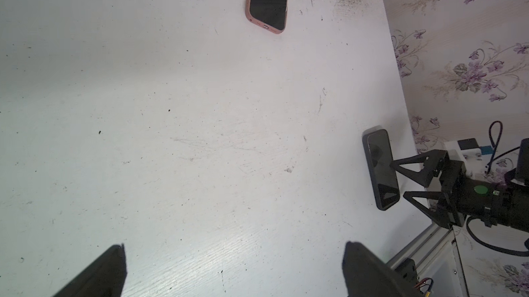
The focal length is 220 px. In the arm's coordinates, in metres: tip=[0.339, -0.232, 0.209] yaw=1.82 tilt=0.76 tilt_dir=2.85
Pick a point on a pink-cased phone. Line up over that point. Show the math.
Pink-cased phone: at (253, 19)
Where the gripper would land: (160, 201)
Gap right in the picture ≈ 0.127 m
Gap up in the picture ≈ 0.256 m
Picture right, in the arm's axes = (cos(yaw), sin(yaw)) = (cos(1.82), sin(1.82)) = (-0.247, 0.969)
Picture up, in the arm's axes = (-sin(yaw), cos(yaw)) = (-0.969, -0.247)
Move = gap right × picture right + gap up × picture up = 0.127 × (-0.247, 0.969) + 0.256 × (-0.969, -0.247) = (-0.279, 0.060) m
Target = tip + move = (0.339, -0.232) + (-0.279, 0.060) = (0.060, -0.172) m
Length of the move = √((-0.279)² + 0.060²) = 0.285 m
Lined up already (within 0.02 m)? 0.285 ≥ 0.02, so no
